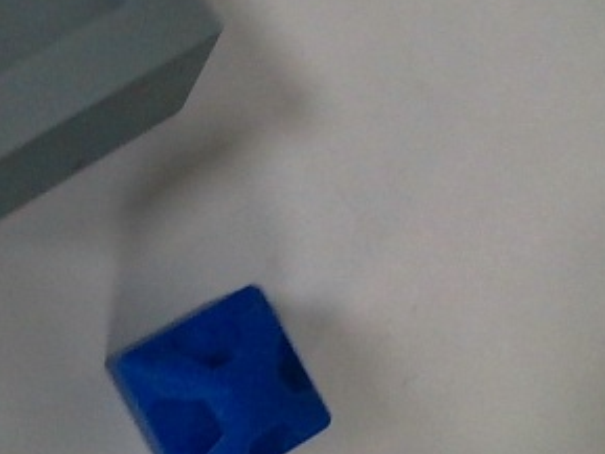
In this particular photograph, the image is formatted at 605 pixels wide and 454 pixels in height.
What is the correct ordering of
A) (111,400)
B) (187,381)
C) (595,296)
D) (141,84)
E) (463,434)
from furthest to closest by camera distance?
(595,296) → (463,434) → (111,400) → (141,84) → (187,381)

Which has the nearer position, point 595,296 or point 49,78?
point 49,78

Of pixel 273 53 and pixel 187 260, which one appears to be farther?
pixel 273 53

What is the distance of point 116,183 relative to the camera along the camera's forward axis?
0.988 ft

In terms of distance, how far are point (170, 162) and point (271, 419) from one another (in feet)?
0.43

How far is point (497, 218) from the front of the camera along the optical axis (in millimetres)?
351

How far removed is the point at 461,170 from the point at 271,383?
0.562ft

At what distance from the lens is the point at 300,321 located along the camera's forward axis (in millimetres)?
314

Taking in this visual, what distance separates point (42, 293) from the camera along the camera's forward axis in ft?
0.94

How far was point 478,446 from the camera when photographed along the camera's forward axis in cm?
32.9

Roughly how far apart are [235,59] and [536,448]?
194 millimetres

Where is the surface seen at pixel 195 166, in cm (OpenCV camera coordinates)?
(-4.1, -2.3, 31.3)

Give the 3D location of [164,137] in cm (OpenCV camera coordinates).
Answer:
(-5.2, -3.4, 31.1)

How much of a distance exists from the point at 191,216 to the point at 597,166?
7.17 inches

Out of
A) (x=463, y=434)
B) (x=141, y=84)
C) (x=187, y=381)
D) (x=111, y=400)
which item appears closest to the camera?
(x=187, y=381)

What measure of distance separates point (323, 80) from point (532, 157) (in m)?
0.10

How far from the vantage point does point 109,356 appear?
11.33 inches

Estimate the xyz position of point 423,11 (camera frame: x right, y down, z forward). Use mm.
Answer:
(51, -92, 358)

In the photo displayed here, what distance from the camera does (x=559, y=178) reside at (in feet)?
1.20

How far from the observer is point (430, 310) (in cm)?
33.3

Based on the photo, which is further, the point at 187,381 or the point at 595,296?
the point at 595,296

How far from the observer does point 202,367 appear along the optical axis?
210 mm

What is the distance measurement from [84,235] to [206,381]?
110mm
